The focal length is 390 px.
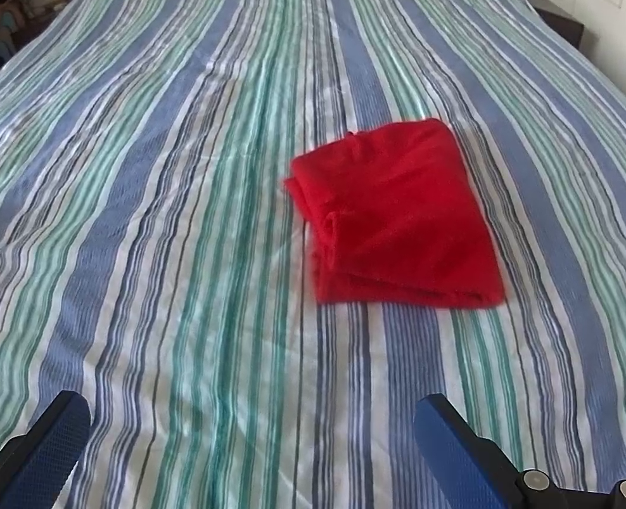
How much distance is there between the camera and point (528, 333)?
32.6cm

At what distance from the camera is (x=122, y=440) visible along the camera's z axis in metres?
0.255

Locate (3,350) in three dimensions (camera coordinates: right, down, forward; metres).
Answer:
(-0.308, 0.094, 0.292)

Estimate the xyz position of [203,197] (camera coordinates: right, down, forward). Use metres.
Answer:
(-0.122, -0.065, 0.422)

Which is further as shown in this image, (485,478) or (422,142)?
(422,142)

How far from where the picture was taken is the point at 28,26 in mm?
1335

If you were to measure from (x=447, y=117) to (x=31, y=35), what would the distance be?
200.4 cm

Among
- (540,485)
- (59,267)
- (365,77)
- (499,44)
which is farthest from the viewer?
(499,44)

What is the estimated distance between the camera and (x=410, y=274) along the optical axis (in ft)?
1.099

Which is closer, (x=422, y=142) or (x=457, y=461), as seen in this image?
(x=457, y=461)

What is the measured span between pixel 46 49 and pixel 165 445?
1.179 m

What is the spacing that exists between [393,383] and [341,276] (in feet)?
0.352

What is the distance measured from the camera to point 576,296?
0.352 meters

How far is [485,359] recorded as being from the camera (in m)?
0.312

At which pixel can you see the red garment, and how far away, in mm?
(402, 217), 363 mm

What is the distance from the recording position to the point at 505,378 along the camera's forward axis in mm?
299

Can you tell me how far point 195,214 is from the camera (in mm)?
402

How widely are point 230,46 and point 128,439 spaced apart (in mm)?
753
